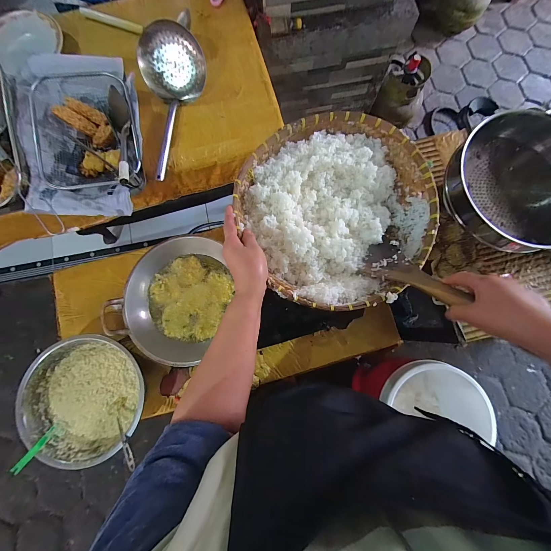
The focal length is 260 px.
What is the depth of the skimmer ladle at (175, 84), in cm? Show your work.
Edge pixels: (142, 29), (165, 174)
Actual span: about 37.6 cm
Span in the image = sqrt((165 - 142)^2 + (174 - 29)^2) = 147 px
Distance from the camera = focal length * actual span / span in the image = 260 * 37.6 / 147 = 66.5 cm
